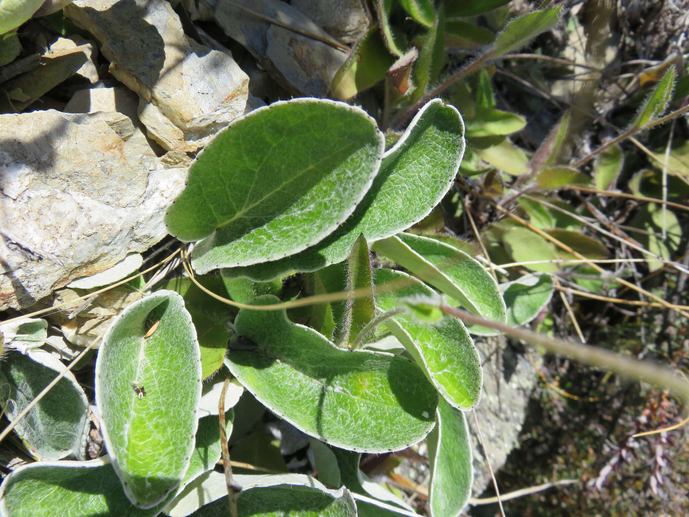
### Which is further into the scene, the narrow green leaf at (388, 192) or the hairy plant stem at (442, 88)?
the hairy plant stem

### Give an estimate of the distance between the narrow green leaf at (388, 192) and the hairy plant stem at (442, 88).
around 5 centimetres

